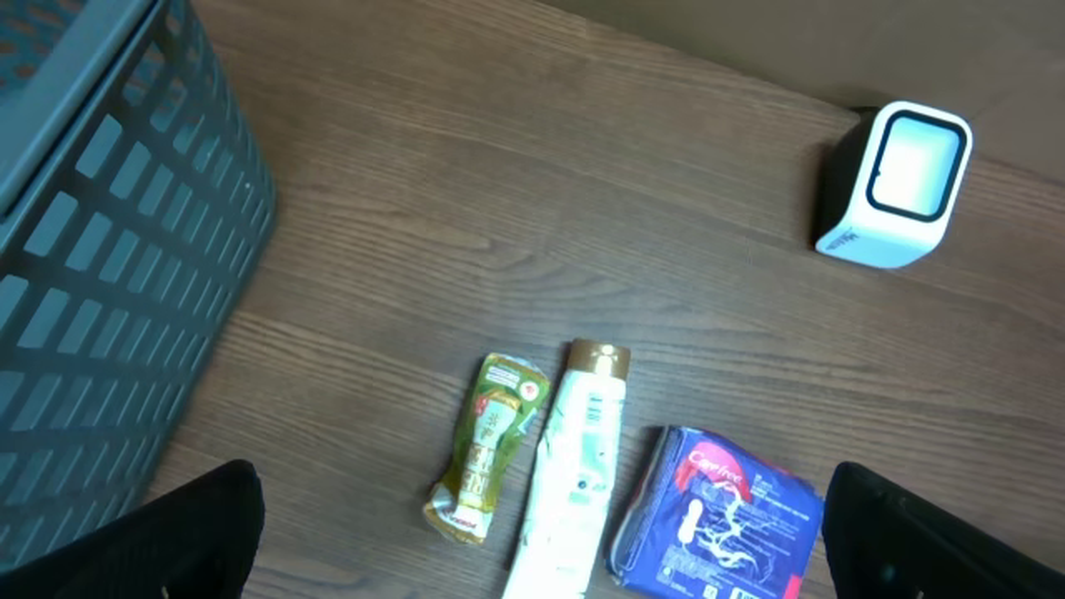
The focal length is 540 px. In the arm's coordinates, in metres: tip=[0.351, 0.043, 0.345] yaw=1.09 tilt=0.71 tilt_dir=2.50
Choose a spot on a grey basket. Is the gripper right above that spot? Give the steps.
Grey basket: pixel (138, 192)
Where the gripper would land: (474, 447)
Error right in the image ≈ -0.167 m
Error up in the image ≈ 0.118 m
Image right, in the arm's axes = (cos(yaw), sin(yaw)) = (cos(1.09), sin(1.09)) = (0.462, 0.887)
Image up, in the arm's axes = (-sin(yaw), cos(yaw)) = (-0.887, 0.462)
Move = error right × image right + error up × image up = -0.167 × (0.462, 0.887) + 0.118 × (-0.887, 0.462) = (-0.182, -0.094) m
Goal = tip + move = (0.351, 0.043) + (-0.182, -0.094) = (0.169, -0.051) m
Distance to move = √((-0.182)² + (-0.094)²) = 0.205 m
Lined up (within 0.02 m)? 0.205 ≥ 0.02, so no
